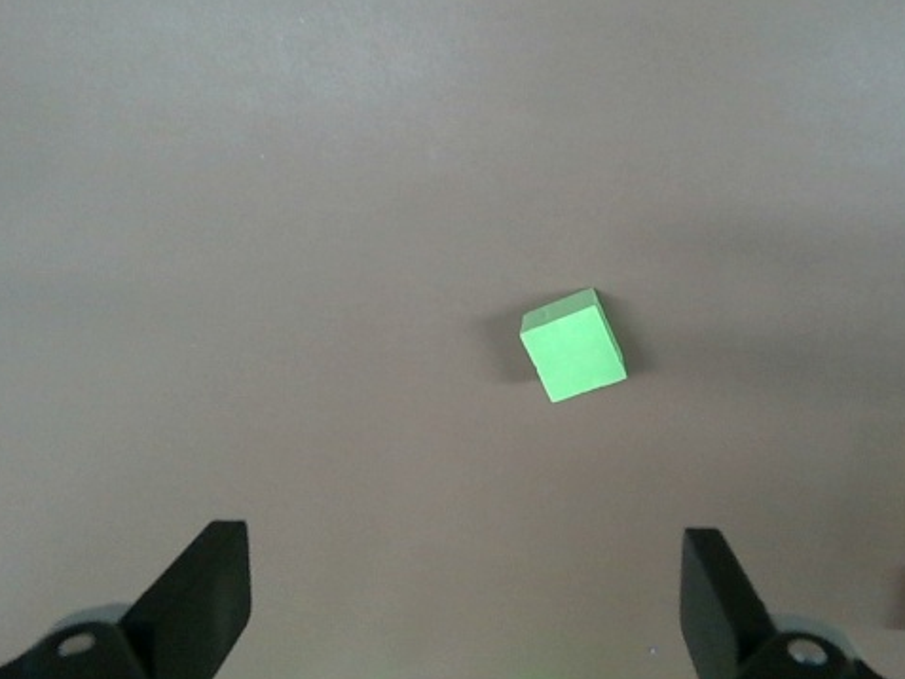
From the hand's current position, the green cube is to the right.
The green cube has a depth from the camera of 0.535 m.
